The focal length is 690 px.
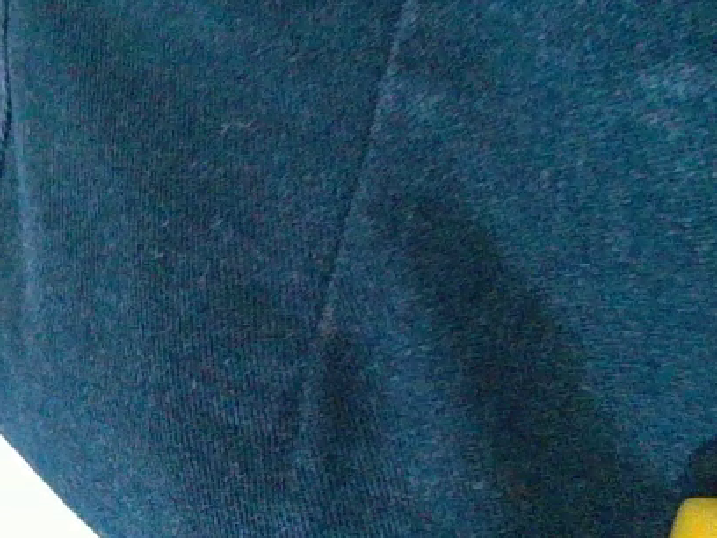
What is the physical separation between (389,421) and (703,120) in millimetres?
61

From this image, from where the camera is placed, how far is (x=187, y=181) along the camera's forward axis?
12.5cm

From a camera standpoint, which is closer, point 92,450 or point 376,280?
point 376,280

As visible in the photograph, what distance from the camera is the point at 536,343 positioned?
104 mm

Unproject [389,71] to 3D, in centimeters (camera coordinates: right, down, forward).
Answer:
(0.5, -3.1, 11.0)

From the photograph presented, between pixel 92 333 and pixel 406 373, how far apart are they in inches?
2.58

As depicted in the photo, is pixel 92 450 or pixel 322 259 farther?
pixel 92 450

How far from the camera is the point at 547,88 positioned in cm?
9.8

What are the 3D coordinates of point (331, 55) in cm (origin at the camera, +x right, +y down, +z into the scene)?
(-0.5, -3.5, 11.5)

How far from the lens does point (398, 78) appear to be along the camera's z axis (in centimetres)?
10.9

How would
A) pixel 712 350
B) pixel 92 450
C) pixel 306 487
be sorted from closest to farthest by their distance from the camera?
1. pixel 712 350
2. pixel 306 487
3. pixel 92 450

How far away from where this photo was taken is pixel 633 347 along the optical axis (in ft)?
0.319

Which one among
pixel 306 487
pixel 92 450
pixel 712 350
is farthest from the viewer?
pixel 92 450

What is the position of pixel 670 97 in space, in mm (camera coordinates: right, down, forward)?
(39, -21, 89)

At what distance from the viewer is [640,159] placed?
0.093 m

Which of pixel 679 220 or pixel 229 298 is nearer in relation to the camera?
pixel 679 220

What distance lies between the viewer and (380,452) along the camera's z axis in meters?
0.110

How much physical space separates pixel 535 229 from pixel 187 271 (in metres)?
0.060

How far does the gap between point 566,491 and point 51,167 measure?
116 mm

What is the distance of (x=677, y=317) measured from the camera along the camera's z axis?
0.306 ft

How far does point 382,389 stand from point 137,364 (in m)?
0.048

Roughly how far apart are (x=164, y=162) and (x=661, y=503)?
9.8 centimetres

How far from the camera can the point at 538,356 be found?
0.340ft
